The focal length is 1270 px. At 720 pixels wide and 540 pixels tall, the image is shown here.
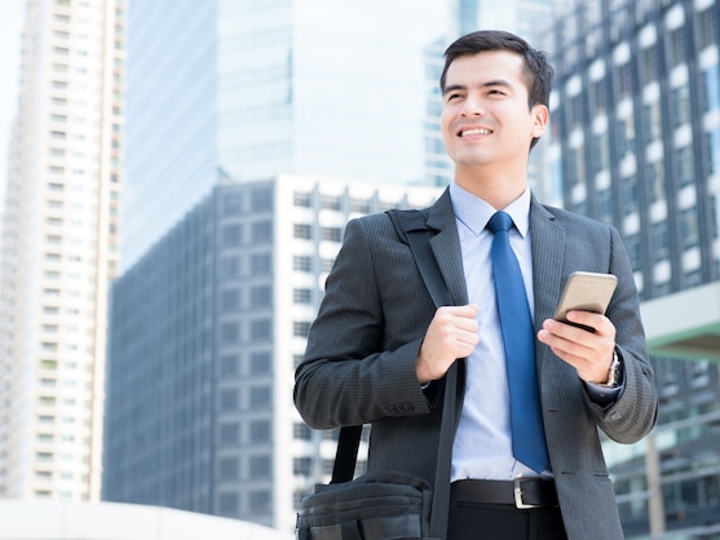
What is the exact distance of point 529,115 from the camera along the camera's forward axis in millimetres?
2696

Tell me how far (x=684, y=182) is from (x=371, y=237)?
51976 millimetres

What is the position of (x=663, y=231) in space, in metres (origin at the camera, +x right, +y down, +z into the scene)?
(12.76, -1.60, 53.30)

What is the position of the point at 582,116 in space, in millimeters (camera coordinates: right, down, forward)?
(10525, -7251, 60040)

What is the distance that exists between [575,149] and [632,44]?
5653 millimetres

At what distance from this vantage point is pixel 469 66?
8.75ft

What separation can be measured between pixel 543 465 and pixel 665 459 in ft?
119

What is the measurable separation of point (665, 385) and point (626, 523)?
16875 millimetres

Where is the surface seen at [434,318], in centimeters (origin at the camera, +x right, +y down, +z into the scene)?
(14, 9, 228)

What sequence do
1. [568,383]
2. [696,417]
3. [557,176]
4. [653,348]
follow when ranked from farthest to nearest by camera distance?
[557,176] → [696,417] → [653,348] → [568,383]

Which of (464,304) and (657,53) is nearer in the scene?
(464,304)

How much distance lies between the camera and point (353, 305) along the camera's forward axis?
8.47ft

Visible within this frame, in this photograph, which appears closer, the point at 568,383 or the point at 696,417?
the point at 568,383

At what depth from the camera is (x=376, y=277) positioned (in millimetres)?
2596

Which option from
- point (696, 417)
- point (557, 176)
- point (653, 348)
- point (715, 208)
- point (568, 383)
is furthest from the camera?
point (557, 176)

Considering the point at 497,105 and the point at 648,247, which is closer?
the point at 497,105

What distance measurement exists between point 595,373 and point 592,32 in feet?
199

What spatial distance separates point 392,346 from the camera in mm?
2559

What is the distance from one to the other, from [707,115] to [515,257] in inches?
2019

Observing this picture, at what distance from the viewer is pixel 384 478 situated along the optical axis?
7.40ft

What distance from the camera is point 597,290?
219 centimetres

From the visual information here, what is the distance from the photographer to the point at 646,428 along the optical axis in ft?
8.21

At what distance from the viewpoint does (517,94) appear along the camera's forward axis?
2.66 m
